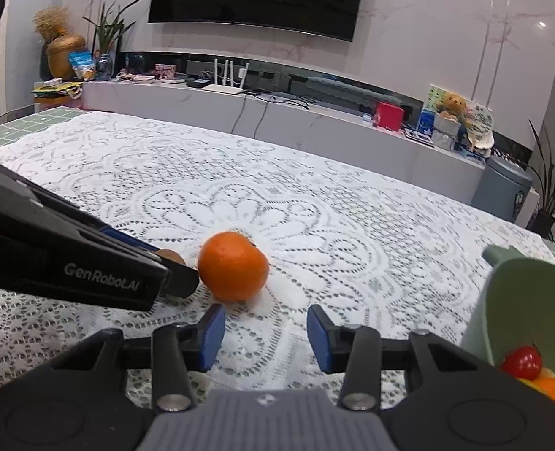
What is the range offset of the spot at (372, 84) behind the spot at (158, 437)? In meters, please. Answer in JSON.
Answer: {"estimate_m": 1.5}
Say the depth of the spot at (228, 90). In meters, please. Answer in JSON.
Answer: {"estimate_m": 1.6}
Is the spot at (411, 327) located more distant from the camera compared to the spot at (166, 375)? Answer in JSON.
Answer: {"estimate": true}
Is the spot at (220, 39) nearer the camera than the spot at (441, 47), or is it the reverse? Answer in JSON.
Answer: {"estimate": "spot at (441, 47)"}
